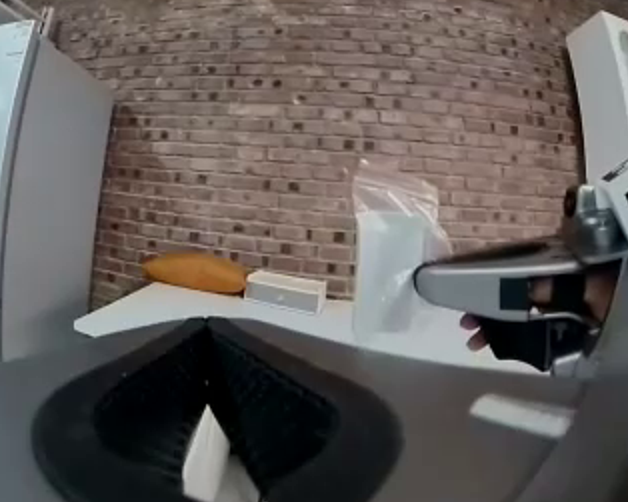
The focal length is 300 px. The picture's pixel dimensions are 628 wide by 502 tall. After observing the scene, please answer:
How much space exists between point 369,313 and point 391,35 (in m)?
1.326

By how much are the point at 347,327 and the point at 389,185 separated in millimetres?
778

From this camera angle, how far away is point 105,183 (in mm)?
1053

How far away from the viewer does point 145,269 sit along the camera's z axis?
959 mm

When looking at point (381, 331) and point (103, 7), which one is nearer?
point (381, 331)

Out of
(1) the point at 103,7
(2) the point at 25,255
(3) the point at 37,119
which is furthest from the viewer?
(1) the point at 103,7

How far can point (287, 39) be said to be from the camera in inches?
41.99

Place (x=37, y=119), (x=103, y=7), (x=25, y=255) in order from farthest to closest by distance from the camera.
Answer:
(x=103, y=7) > (x=25, y=255) > (x=37, y=119)

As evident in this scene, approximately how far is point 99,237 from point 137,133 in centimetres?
49.5

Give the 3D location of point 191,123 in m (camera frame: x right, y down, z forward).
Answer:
(-0.478, -0.511, 1.066)

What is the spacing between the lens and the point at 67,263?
2.802 feet

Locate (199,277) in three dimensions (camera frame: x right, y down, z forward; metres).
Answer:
(-0.379, 0.099, 0.985)

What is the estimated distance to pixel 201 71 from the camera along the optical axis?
104.0 cm

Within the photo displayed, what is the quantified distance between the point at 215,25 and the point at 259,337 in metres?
1.402

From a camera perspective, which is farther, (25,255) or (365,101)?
(365,101)

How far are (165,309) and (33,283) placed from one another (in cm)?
44.7

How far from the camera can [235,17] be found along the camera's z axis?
1024 mm

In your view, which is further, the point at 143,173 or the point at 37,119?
the point at 143,173

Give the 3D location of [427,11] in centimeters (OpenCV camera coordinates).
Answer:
(58.3, -100.5, 112.1)

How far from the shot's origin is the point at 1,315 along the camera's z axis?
0.562 meters

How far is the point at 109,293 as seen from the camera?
1121 mm

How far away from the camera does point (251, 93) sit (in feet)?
3.539

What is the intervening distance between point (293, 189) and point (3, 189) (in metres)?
0.966
